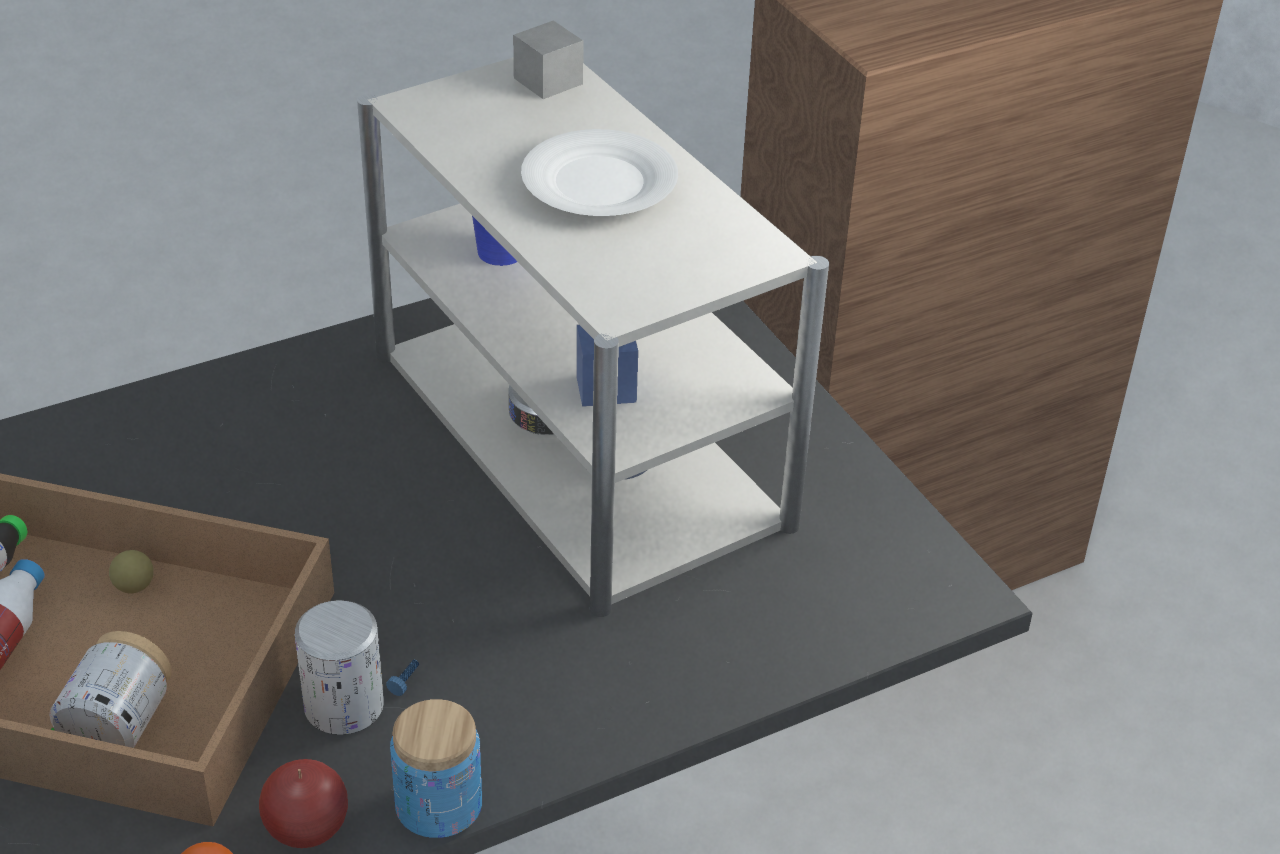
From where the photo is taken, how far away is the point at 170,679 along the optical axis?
1.847 m

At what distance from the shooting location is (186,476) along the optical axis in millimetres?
2067

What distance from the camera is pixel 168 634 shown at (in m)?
1.890

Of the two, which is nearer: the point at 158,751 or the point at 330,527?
the point at 158,751

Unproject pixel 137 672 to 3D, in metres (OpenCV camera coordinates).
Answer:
(-0.454, 0.222, 1.757)

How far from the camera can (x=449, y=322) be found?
7.489 feet

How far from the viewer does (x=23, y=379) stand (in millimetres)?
3459

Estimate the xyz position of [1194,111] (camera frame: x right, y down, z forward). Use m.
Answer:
(0.747, -0.425, 2.619)

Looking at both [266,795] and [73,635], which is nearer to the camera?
[266,795]

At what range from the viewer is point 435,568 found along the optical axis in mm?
1973

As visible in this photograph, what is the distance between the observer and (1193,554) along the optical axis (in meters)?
3.203

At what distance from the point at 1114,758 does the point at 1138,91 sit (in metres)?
0.986

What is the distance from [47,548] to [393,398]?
41.3 cm

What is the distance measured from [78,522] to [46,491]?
4.5 centimetres

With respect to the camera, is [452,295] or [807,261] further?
[452,295]

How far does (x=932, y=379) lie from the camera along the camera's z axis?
2696 mm

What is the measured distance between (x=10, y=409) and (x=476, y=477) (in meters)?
1.612
